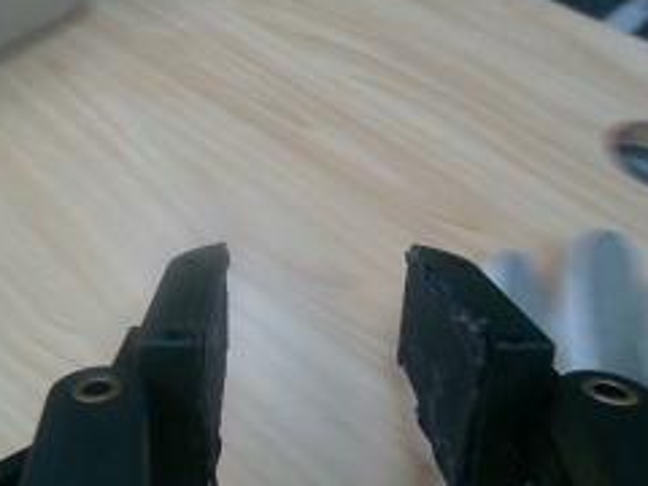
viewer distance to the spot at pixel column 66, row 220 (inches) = 10
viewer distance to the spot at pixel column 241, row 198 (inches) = 11
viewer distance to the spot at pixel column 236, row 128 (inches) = 12
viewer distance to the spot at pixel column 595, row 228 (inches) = 11
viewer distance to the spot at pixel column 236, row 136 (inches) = 11
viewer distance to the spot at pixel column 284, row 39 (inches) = 13
